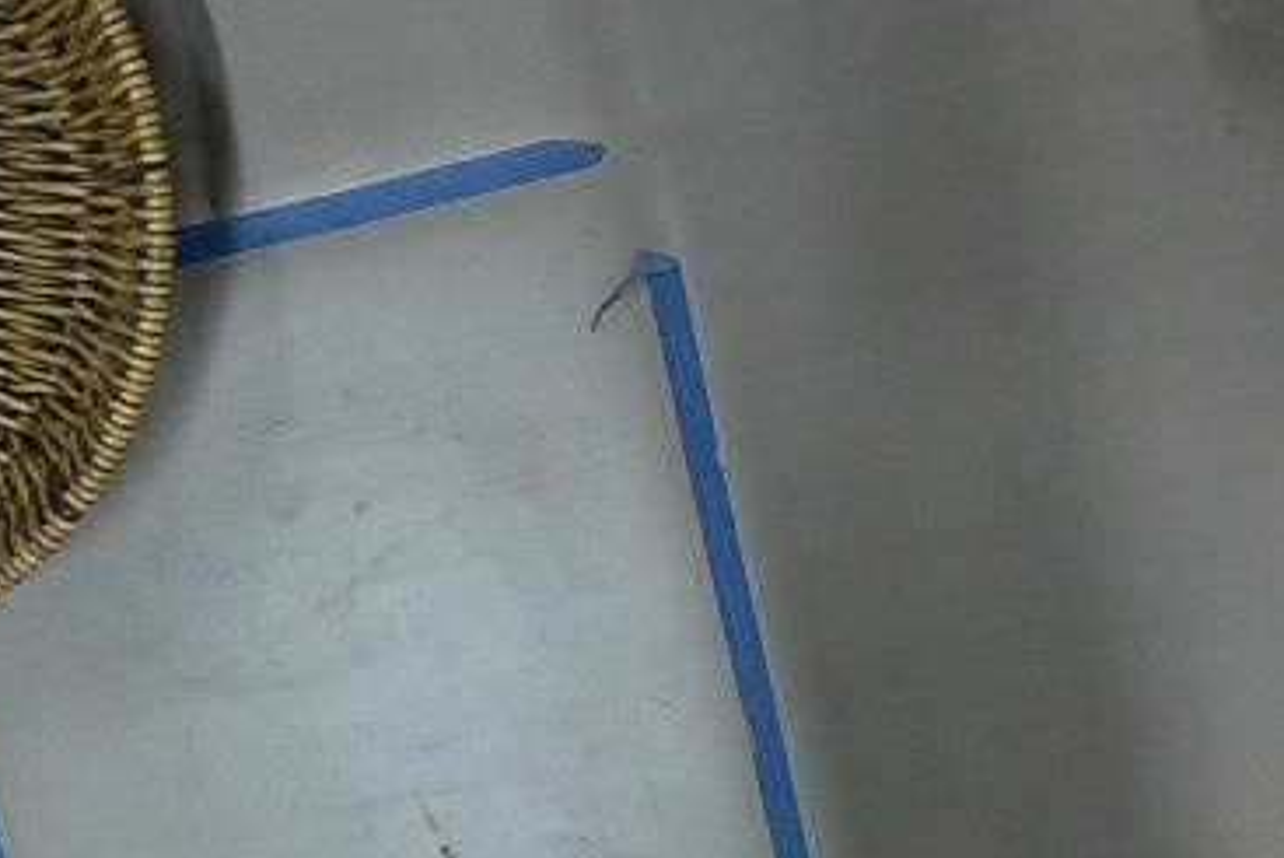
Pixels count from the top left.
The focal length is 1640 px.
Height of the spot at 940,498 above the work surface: 0 in.
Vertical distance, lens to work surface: 18 in.
